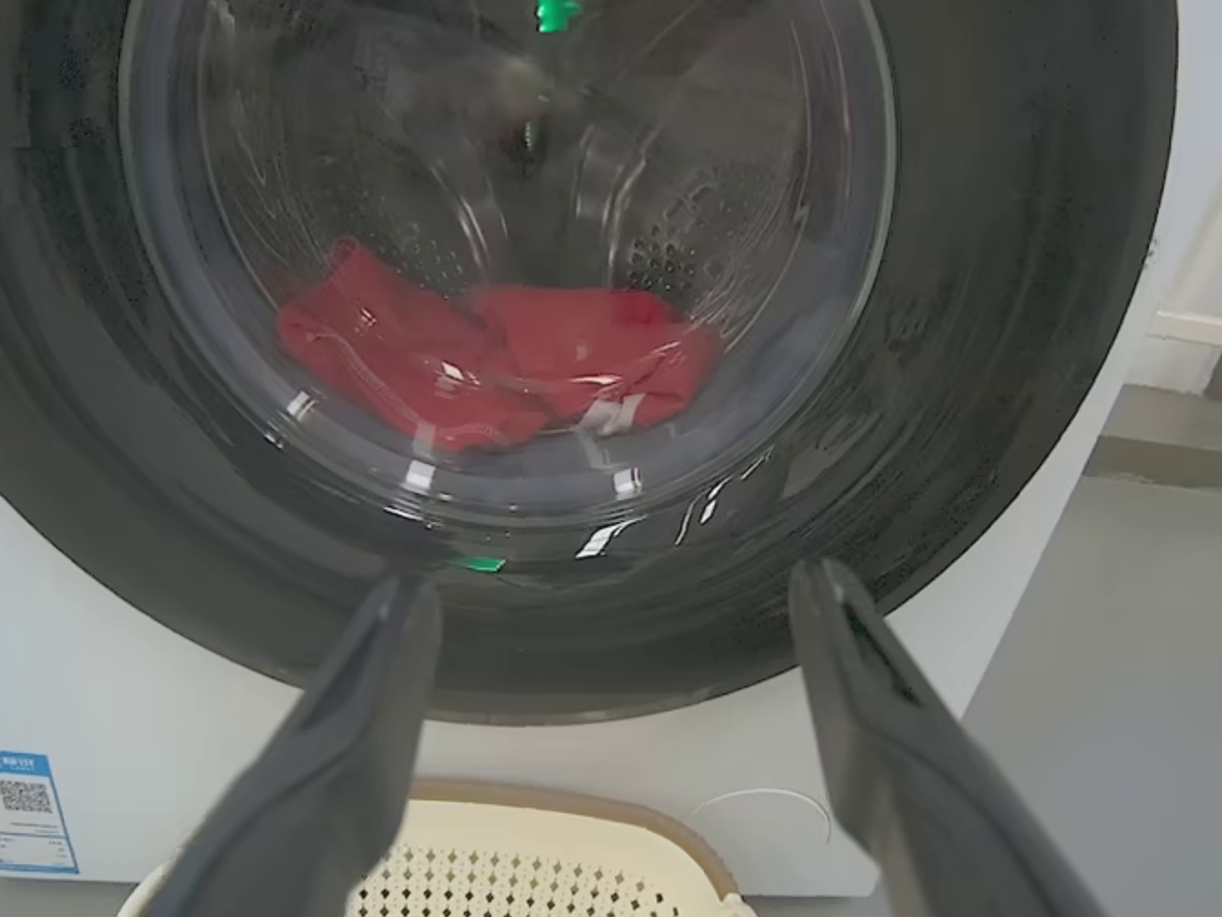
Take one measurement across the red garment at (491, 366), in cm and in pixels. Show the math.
Actual size: about 8.5 cm
Edges: (478, 446), (506, 287)
Apparent size = sqrt((506 - 478)^2 + (446 - 287)^2) = 161 px
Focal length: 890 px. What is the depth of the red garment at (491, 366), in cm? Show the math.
Depth = focal length * actual size / apparent size = 890 * 8.5 / 161 = 47.0 cm
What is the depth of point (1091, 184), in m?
0.329
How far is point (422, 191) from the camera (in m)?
0.425
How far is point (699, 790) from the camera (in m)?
0.524
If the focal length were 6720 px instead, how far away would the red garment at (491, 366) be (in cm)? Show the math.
Depth = focal length * actual size / apparent size = 6720 * 8.5 / 161 = 354.8 cm
